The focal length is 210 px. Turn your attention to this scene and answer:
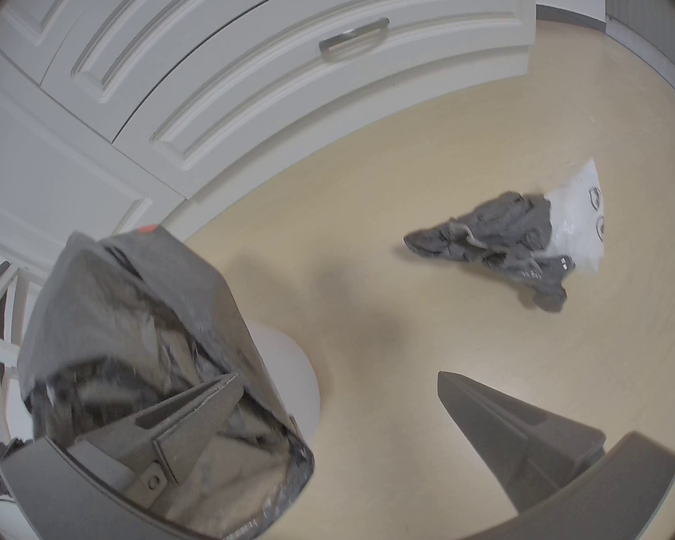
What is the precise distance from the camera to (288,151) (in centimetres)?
36.4

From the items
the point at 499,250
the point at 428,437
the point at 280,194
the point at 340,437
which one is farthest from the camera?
the point at 280,194

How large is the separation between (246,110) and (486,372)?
468 mm

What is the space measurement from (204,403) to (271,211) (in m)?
0.35

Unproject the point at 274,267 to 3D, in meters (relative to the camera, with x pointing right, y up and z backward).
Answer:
(-0.098, 0.004, -0.323)

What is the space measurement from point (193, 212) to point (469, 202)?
514mm

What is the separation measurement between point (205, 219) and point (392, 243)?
41.9 cm

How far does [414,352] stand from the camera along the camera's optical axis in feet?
0.69

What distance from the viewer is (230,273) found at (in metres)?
0.36

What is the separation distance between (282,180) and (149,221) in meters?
0.31

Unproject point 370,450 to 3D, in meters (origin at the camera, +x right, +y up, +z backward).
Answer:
(0.036, -0.196, -0.186)

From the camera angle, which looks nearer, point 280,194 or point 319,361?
point 319,361

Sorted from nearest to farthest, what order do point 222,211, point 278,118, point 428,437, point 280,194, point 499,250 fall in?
point 499,250
point 428,437
point 278,118
point 280,194
point 222,211

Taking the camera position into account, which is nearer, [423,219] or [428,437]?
[428,437]

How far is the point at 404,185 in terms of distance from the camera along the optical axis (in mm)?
286

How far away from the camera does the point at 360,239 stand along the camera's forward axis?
0.928ft

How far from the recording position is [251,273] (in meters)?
0.34

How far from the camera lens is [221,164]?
13.07 inches

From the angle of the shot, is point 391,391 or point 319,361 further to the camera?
point 319,361

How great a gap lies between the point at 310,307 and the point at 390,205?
17.6cm

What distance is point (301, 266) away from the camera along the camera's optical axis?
30.4cm

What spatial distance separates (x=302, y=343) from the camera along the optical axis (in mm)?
262

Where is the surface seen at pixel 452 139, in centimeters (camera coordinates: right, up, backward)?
(18.3, 20.8, -28.3)
